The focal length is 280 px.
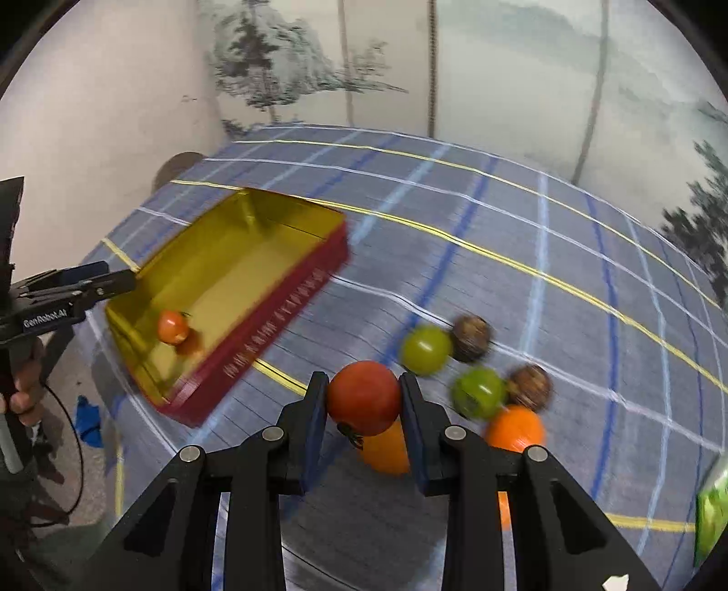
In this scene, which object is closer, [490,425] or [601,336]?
[490,425]

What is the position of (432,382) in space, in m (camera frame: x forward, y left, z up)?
(0.200, -0.052, -0.055)

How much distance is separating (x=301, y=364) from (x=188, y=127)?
190.0 centimetres

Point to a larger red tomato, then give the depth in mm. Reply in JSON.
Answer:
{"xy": [364, 398], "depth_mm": 100}

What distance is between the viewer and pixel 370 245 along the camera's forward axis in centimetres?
29.8

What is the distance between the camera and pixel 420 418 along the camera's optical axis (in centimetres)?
8.4

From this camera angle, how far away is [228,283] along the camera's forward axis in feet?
0.907

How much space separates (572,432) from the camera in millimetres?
159

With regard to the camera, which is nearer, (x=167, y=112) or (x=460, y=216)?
(x=460, y=216)

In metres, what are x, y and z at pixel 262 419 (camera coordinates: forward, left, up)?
(0.188, 0.075, -0.083)

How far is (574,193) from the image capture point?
381mm

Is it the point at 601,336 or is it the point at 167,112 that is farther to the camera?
the point at 167,112

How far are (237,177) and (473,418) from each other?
0.532 m

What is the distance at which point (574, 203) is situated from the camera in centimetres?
35.9

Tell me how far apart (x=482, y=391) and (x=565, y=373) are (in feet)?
0.339

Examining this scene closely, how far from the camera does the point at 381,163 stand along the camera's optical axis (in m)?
0.431

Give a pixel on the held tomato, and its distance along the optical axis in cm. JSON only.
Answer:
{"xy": [387, 450], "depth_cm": 14.7}

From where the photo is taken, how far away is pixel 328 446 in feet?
0.574

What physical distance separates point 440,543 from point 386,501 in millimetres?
48
